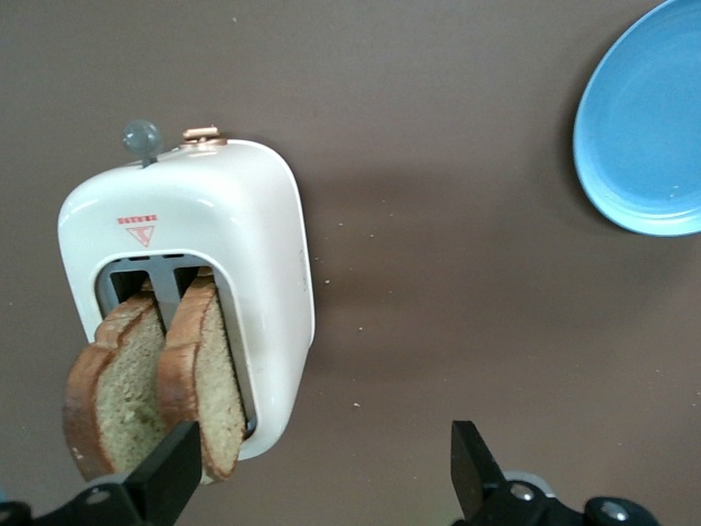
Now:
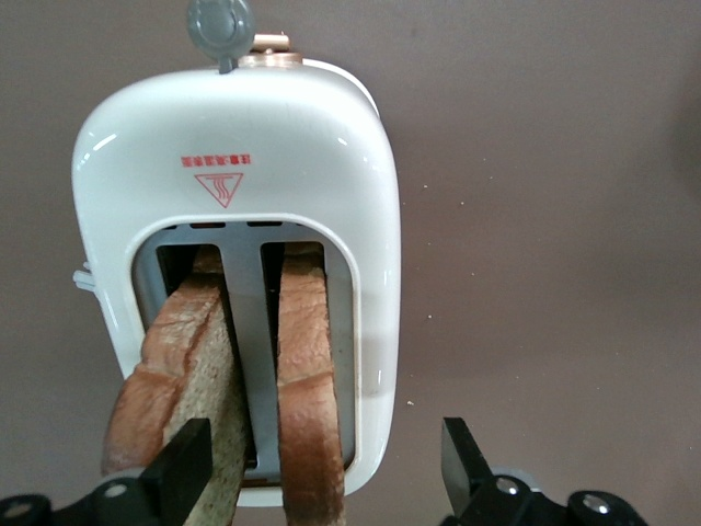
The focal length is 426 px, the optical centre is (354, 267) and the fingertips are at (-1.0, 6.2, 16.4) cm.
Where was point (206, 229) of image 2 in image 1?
[139, 261]
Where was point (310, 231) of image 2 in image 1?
[201, 259]
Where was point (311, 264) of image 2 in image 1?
[209, 281]
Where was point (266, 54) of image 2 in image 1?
[200, 141]
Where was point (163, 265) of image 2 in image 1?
[117, 286]
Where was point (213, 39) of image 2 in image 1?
[136, 148]
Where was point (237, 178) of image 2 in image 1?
[151, 229]
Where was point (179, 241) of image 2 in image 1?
[123, 269]
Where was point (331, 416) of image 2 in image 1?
[188, 363]
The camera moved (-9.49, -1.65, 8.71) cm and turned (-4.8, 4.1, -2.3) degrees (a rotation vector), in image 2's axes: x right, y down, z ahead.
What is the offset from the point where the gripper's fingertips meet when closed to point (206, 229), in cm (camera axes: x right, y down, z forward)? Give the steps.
In image 1: (139, 261)
Lens distortion: small
Without the rotation = (139, 261) rotated by (4.8, -4.1, 2.3) degrees = (99, 215)
Parallax in x = 99 - 206 = -107 px
Pixels from centre = 99 - 354 = -255 px
Depth = (focal length * move right - pixels from centre * move ahead) / parallax = (426 * (-9.49) - (-255) * 8.71) / (-107) = (-4042.74 - (-2221.05)) / (-107) = -1821.69 / (-107) = 17.0 cm
Right of the camera = (x - centre x) * depth / focal length = (206 - 354) * 17.0 / 426 = -5.9 cm
Down from the camera = (y - centre y) * depth / focal length = (229 - 267) * 17.0 / 426 = -1.5 cm
From the fingertips = (right, down, depth) - fingertips = (-5.9, -1.5, 17.0) - (-1.0, 6.2, 16.4) = (-4.9, -7.7, 0.6) cm
Would closing now pinch that exact spot? no
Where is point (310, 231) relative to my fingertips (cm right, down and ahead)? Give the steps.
In image 1: (201, 259)
Lens distortion: small
Without the rotation = (201, 259) rotated by (4.8, -4.1, 2.3) degrees = (166, 215)
Parallax in x = 166 - 310 = -144 px
Pixels from centre = 166 - 354 = -188 px
Depth = (focal length * move right - pixels from centre * move ahead) / parallax = (426 * (-9.49) - (-188) * 8.71) / (-144) = (-4042.74 - (-1637.48)) / (-144) = -2405.26 / (-144) = 16.7 cm
Right of the camera = (x - centre x) * depth / focal length = (310 - 354) * 16.7 / 426 = -1.7 cm
Down from the camera = (y - centre y) * depth / focal length = (231 - 267) * 16.7 / 426 = -1.4 cm
From the fingertips = (right, down, depth) - fingertips = (-1.7, -1.4, 16.7) - (-1.0, 6.2, 16.4) = (-0.7, -7.6, 0.3) cm
Would closing now pinch that exact spot? no
